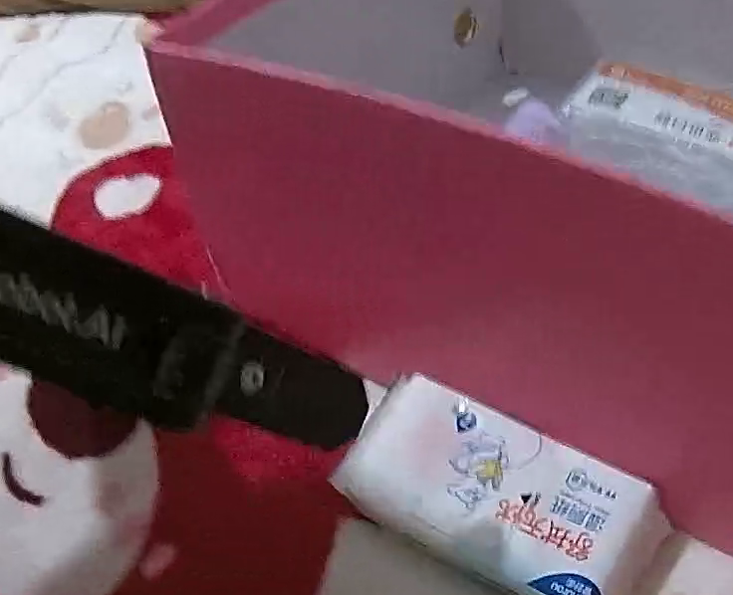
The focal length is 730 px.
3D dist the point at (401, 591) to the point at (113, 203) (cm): 22.2
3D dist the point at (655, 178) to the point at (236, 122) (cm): 17.2
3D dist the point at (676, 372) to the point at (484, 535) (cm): 6.5
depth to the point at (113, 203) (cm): 32.3
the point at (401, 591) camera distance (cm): 18.5
